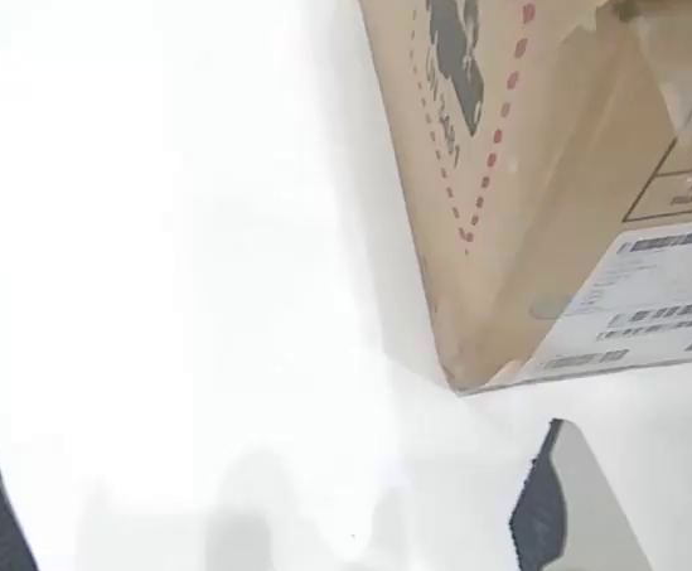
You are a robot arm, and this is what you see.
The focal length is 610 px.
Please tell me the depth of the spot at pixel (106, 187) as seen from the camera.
30.6 centimetres
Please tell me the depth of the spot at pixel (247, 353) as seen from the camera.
25.8 centimetres
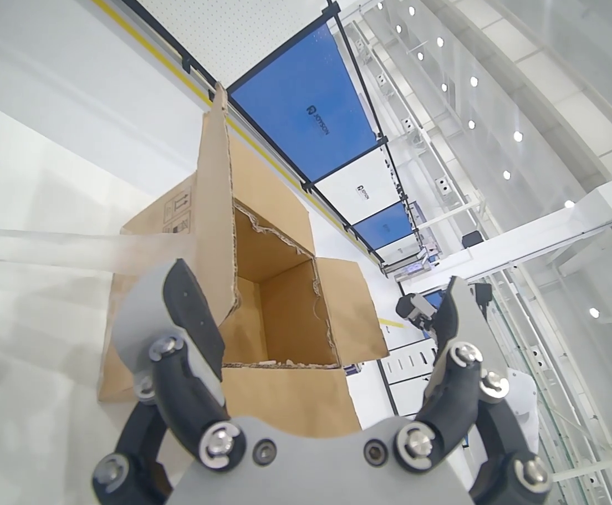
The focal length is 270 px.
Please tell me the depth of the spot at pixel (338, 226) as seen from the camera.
414.3 centimetres
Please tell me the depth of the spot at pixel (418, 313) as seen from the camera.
48.0 centimetres
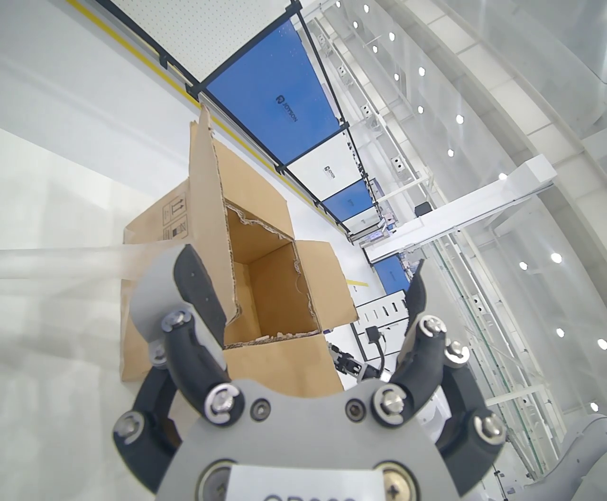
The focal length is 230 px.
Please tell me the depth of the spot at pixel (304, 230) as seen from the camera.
321.1 centimetres
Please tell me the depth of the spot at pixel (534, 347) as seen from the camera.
526.5 centimetres
